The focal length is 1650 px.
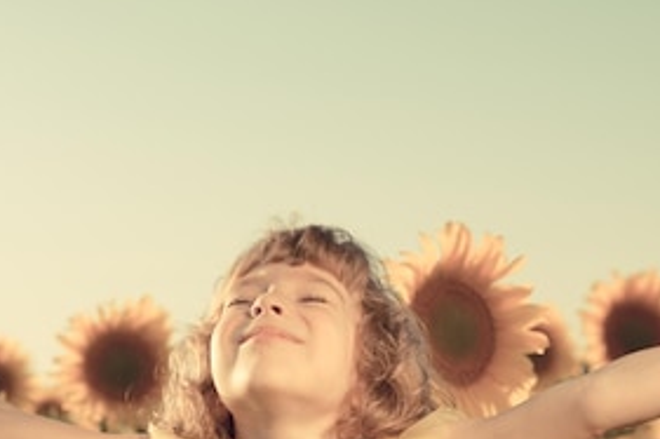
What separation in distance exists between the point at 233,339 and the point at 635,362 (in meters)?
0.81

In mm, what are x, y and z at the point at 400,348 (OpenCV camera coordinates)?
(154, 284, 3679)

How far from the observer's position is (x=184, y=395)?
372cm

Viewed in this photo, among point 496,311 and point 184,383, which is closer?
point 184,383

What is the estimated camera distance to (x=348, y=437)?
3465mm

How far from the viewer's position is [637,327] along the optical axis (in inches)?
323

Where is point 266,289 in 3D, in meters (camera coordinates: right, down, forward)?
(-0.13, 0.15, 3.48)

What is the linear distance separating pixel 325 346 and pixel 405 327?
419 mm

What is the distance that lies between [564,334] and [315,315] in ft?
15.4

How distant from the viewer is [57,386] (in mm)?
8826

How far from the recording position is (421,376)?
3.72m

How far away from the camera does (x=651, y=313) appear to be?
8.25 meters

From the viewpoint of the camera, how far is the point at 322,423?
11.2ft

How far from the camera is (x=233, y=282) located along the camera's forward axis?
360 centimetres

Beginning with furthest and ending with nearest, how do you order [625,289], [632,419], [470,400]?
[625,289] → [470,400] → [632,419]

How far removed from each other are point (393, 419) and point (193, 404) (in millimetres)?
464

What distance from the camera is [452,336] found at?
6491 mm

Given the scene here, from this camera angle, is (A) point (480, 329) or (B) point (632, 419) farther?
(A) point (480, 329)

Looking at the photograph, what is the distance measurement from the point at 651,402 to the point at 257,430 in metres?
0.86

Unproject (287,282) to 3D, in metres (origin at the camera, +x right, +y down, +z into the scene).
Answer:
(-0.09, 0.13, 3.49)

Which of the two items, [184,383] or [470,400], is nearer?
[184,383]

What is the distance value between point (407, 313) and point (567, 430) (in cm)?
76

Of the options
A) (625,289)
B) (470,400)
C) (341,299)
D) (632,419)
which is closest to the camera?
(632,419)
